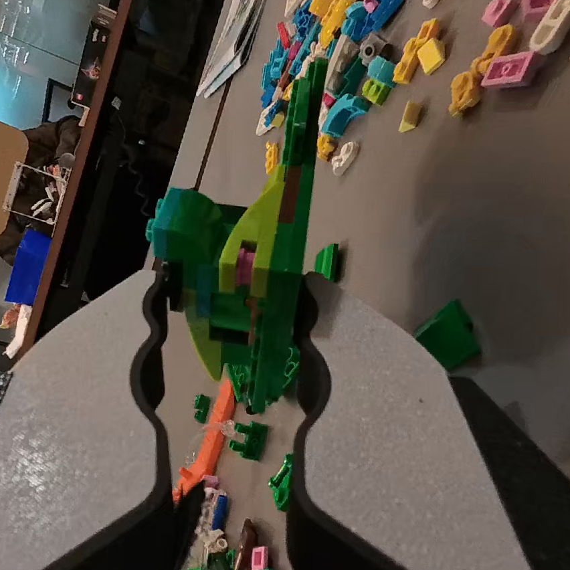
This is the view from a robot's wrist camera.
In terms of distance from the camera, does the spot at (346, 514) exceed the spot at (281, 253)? no
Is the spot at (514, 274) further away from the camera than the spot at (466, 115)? no
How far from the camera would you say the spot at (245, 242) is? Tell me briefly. 11.3 cm, roughly.
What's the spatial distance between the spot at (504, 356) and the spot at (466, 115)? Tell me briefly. Looks like 8.2 cm.
